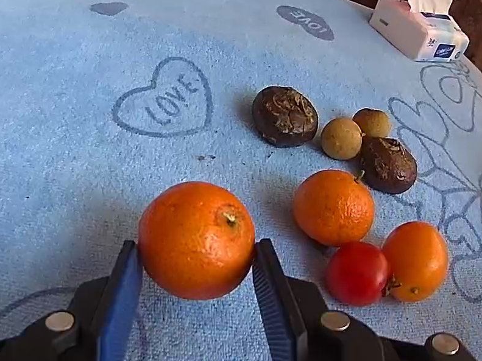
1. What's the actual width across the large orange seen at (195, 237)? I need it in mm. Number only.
36
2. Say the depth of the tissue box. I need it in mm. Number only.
372
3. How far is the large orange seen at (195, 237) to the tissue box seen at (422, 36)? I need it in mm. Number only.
412
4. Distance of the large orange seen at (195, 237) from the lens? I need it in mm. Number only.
107
